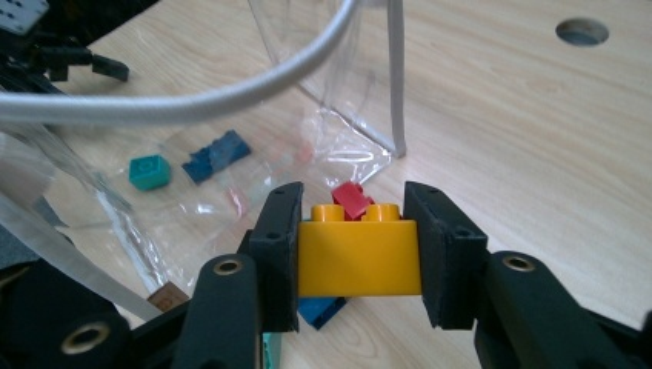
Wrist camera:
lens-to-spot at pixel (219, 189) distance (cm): 32.5
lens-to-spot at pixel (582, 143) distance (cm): 29.0
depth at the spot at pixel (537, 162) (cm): 28.7
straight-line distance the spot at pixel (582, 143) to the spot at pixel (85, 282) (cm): 37.8
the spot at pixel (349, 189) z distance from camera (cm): 26.6
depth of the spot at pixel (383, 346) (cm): 23.2
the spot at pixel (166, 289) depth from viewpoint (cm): 22.6
